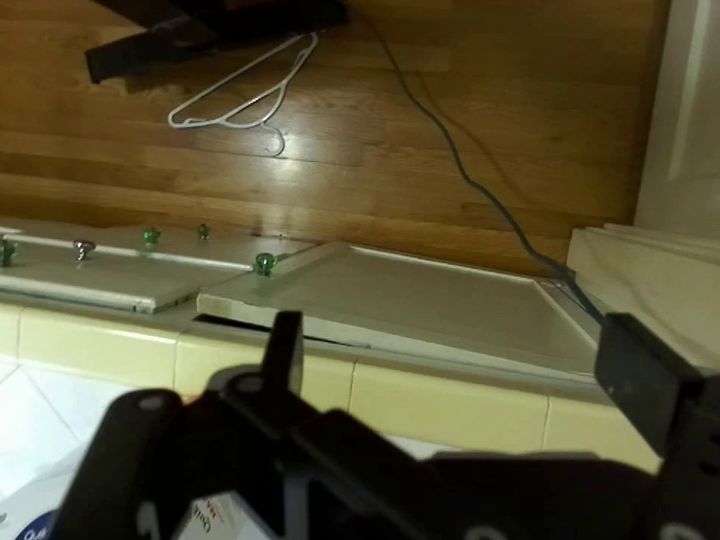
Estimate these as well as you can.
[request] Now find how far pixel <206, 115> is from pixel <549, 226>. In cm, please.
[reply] roughly 89 centimetres
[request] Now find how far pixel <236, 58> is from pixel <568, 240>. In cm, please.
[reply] roughly 92 centimetres
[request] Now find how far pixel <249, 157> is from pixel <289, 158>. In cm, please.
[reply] roughly 10 centimetres
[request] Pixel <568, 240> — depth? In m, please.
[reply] roughly 1.31 metres
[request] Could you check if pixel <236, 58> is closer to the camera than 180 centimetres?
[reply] yes
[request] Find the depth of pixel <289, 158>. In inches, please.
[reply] roughly 54 inches
